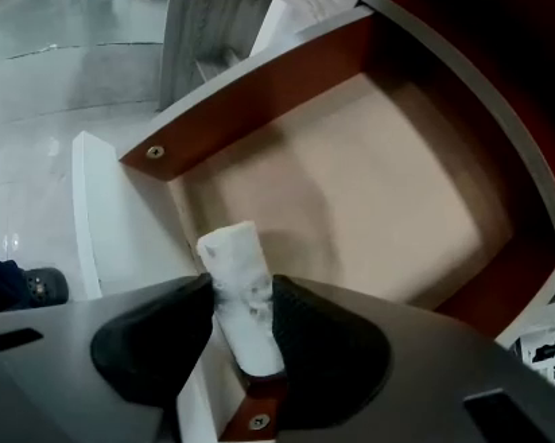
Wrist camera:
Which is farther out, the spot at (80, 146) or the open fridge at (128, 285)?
This photo doesn't show any open fridge.
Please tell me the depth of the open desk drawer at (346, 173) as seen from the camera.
approximately 136 millimetres
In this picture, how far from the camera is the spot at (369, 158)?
approximately 133 millimetres
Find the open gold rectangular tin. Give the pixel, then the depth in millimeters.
I don't see the open gold rectangular tin anywhere in the frame.
